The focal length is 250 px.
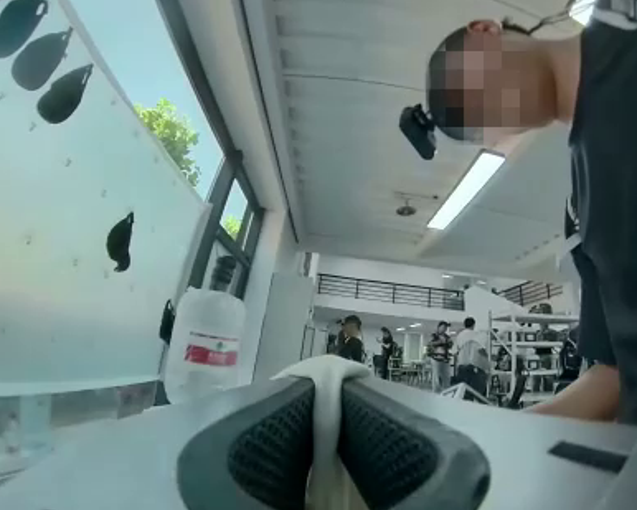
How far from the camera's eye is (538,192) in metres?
2.140

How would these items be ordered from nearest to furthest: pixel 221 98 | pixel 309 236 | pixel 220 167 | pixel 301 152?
1. pixel 221 98
2. pixel 220 167
3. pixel 301 152
4. pixel 309 236

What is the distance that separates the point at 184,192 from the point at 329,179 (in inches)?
64.65

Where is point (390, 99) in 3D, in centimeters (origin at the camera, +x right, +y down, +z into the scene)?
(53.2, -116.3, 164.8)

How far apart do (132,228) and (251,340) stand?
1.625m

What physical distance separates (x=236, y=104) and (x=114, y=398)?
1.914m

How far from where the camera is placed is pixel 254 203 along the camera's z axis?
2.716m

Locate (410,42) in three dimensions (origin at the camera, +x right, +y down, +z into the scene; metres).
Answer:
(0.559, -1.319, 1.207)

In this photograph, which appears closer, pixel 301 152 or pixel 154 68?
pixel 154 68

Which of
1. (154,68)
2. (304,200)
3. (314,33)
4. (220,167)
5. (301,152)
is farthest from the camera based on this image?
(304,200)

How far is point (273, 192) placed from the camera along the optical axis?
253.7cm

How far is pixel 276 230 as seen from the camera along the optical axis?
2.782 m

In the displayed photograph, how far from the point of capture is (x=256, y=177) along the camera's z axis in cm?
231.6

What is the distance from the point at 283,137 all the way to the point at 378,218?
1.830m

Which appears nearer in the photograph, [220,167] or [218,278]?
[218,278]

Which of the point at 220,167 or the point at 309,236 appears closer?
the point at 220,167

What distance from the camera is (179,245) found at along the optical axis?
4.806 ft

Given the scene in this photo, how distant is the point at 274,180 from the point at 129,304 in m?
1.670

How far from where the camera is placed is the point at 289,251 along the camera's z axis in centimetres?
342.9

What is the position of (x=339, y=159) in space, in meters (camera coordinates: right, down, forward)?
(0.202, -0.945, 2.359)

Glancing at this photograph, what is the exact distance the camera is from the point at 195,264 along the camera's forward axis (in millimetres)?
1621

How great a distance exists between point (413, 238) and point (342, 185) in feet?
5.309

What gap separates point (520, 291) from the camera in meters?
3.977
